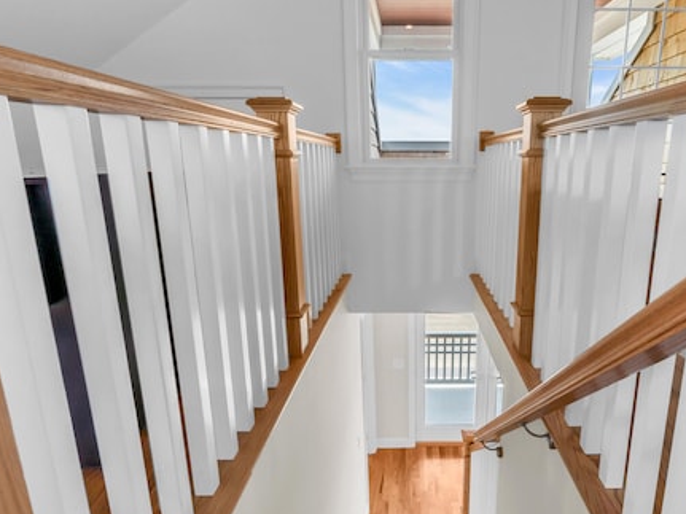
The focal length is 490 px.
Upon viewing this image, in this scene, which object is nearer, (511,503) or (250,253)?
(250,253)

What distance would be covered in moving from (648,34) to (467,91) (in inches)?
52.4

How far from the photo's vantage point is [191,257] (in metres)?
1.21

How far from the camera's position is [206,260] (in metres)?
1.28

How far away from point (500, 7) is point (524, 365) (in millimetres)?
2501

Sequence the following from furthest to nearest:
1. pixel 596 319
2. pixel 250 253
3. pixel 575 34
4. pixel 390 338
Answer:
pixel 390 338 → pixel 575 34 → pixel 250 253 → pixel 596 319

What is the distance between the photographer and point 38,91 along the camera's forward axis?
0.73 metres

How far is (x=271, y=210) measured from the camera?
191 cm

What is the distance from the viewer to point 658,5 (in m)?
3.25

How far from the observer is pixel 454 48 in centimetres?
337

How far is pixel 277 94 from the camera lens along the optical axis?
11.5 feet

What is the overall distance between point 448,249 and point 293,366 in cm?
195

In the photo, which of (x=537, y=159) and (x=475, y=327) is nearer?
(x=537, y=159)

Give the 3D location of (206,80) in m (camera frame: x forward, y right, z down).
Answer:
(3.55, -0.90, -1.18)

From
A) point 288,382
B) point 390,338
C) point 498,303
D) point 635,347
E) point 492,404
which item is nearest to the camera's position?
point 635,347

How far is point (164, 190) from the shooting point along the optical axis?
3.70 ft

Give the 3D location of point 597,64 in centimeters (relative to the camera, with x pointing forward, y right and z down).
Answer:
(328, 177, -134)

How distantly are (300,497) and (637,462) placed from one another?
1.61 meters

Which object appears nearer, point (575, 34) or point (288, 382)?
point (288, 382)

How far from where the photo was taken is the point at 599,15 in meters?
3.24

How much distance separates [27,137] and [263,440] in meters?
2.69

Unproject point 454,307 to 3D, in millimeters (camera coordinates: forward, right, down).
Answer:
(3753, 885, 405)

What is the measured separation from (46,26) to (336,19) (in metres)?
1.63
